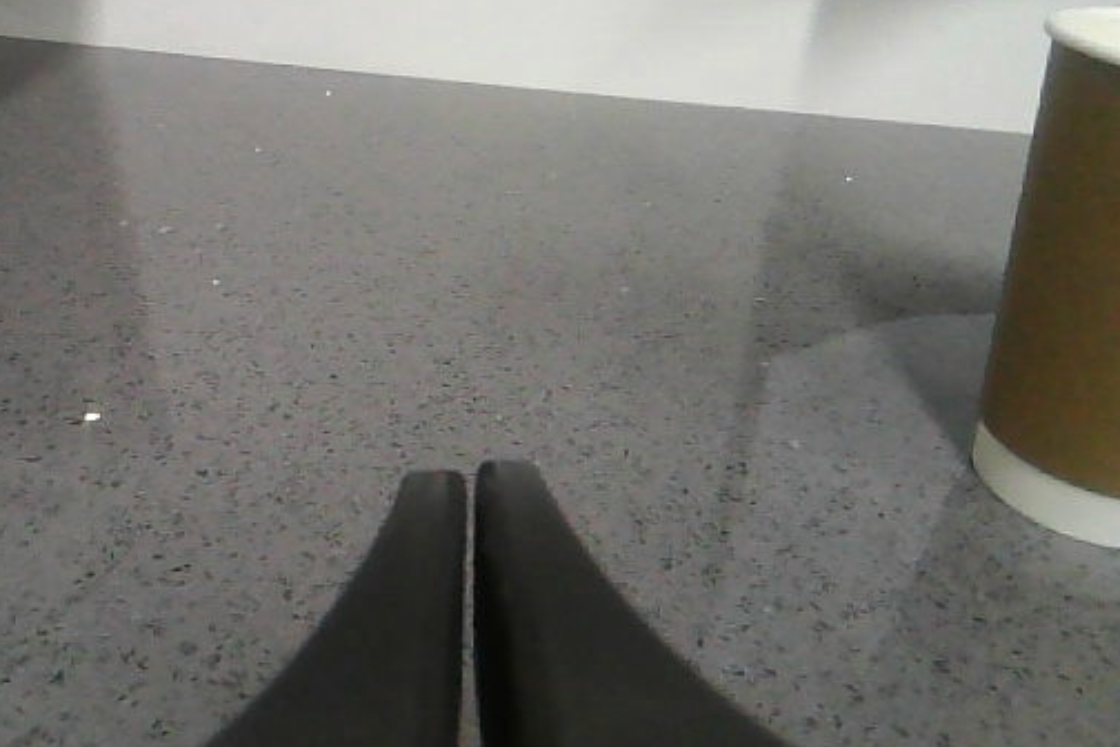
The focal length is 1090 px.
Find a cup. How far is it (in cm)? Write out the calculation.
Position in the image: (1087, 436)
Edges: (1085, 10), (1085, 539)
Apparent size = 539 − 10 = 529 px
Physical size ≈ 14.0 cm
Depth = focal length × physical size / apparent size = 1090 × 14.0 / 529 = 28.8 cm
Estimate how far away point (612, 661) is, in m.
0.078
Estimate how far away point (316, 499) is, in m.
0.280
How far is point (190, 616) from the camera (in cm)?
23.9
